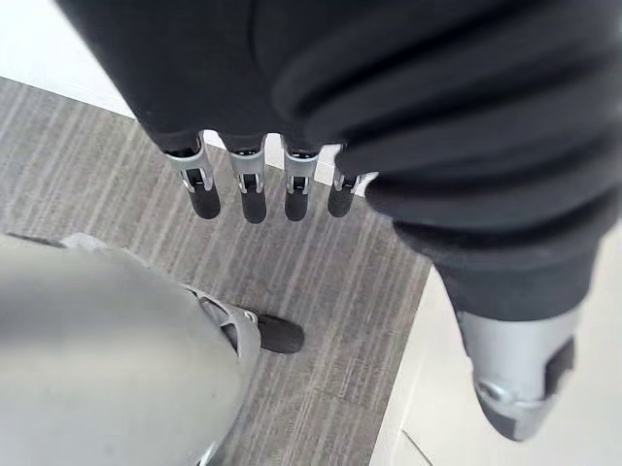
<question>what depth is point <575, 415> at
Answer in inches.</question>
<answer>8.7 inches</answer>
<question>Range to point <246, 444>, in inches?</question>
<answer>21.0 inches</answer>
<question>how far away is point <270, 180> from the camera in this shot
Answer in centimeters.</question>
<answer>58.8 centimeters</answer>
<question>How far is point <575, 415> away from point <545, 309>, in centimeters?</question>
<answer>24.0 centimeters</answer>
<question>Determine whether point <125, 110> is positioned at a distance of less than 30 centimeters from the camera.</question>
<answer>no</answer>
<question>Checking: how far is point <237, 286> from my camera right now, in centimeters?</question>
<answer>55.2 centimeters</answer>
